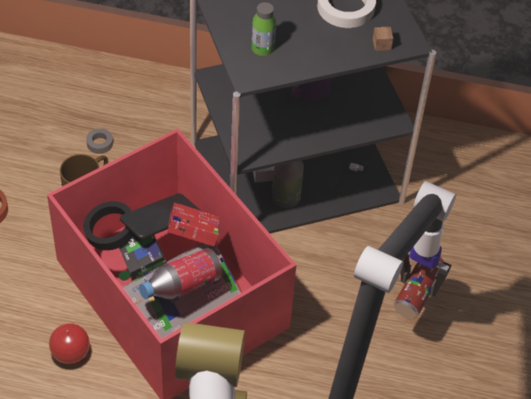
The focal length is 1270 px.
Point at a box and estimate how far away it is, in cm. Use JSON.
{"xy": [142, 255], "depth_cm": 246.0}
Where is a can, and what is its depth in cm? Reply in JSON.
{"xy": [416, 291], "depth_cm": 243.9}
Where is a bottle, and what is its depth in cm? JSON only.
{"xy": [182, 275], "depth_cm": 236.0}
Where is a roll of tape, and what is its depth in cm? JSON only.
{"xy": [98, 215], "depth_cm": 251.2}
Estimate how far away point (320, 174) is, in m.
2.764
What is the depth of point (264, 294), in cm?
236.5
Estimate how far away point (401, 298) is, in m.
2.433
